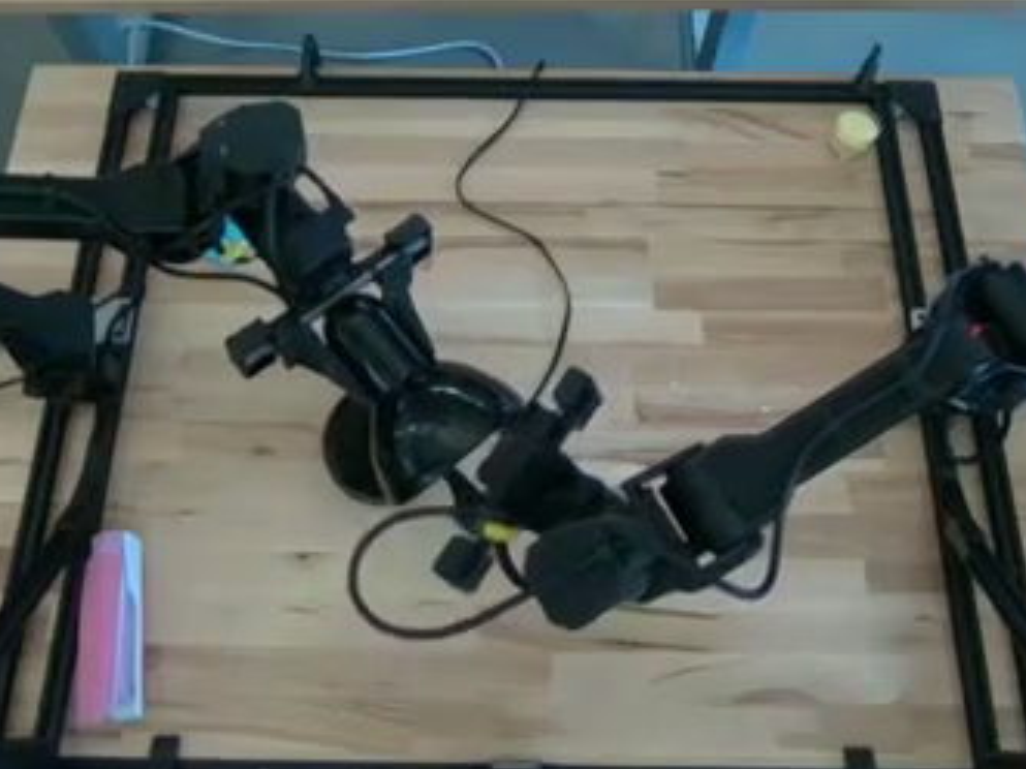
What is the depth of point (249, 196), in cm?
73.2
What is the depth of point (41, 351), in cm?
89.6
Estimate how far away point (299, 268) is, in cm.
70.2
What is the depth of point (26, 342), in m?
0.889
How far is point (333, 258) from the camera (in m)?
0.710
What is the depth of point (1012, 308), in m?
0.677
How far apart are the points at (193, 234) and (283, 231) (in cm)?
6.6
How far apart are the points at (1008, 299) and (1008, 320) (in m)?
0.015
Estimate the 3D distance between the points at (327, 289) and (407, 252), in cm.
7.1
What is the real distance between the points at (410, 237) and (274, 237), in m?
0.105
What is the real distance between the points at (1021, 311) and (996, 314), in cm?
1.6
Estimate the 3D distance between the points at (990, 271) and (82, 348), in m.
0.779
